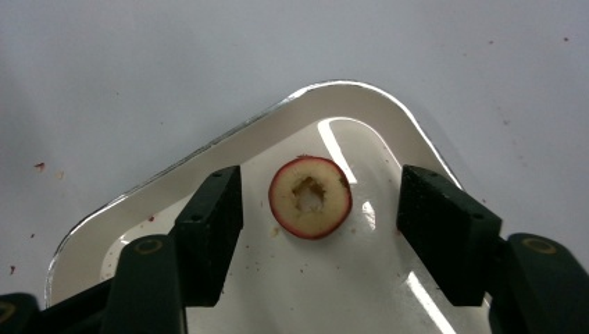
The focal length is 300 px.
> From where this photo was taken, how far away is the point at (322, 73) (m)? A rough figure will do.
The point at (322, 73) sits about 0.13 m away.
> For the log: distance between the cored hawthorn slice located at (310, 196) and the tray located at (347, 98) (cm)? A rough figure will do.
Around 4 cm.
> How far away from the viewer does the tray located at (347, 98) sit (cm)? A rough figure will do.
Somewhere near 11 cm.
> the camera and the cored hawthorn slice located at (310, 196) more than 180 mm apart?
Nope.
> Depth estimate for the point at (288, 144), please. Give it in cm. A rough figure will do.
It's roughly 13 cm from the lens.
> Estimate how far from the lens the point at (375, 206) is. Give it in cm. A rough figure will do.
It's about 12 cm away.
